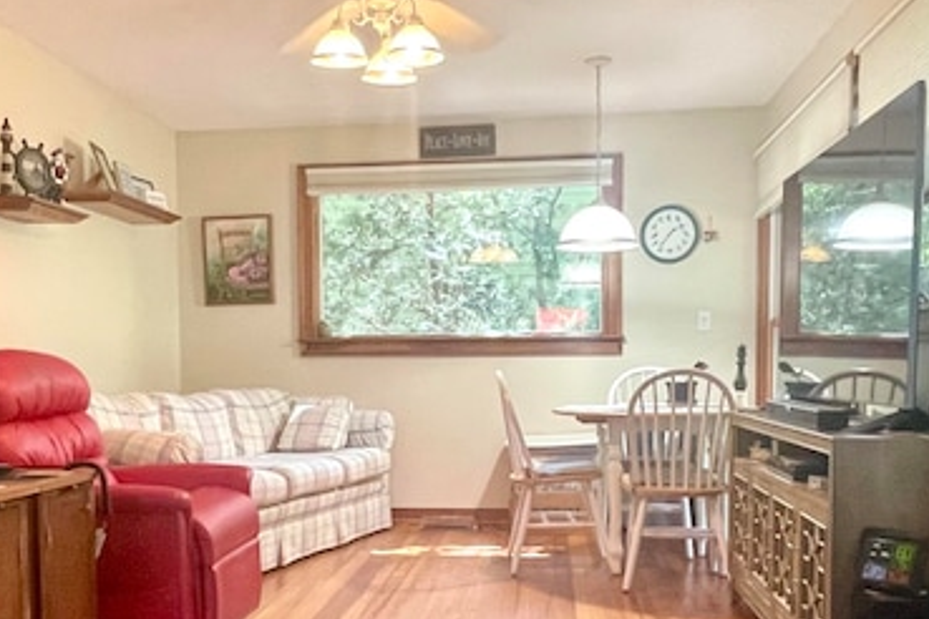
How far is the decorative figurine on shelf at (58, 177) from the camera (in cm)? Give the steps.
Edges: (56, 147), (61, 201)
Physical span ≈ 23.4 cm
Span in the image = √((61 − 56)² + (201 − 147)²) = 54 px
Focal length ≈ 910 px
Depth = focal length × physical span / span in the image = 910 × 23.4 / 54 = 394.3 cm
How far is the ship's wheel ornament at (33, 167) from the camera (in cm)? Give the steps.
Edges: (33, 144), (33, 195)
Physical span ≈ 21.3 cm
Span in the image = 195 − 144 = 51 px
Depth = focal length × physical span / span in the image = 910 × 21.3 / 51 = 380.1 cm
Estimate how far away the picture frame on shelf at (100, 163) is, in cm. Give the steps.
Edges: (98, 144), (98, 188)
Physical span ≈ 21.1 cm
Span in the image = 188 − 144 = 44 px
Depth = focal length × physical span / span in the image = 910 × 21.1 / 44 = 436.4 cm
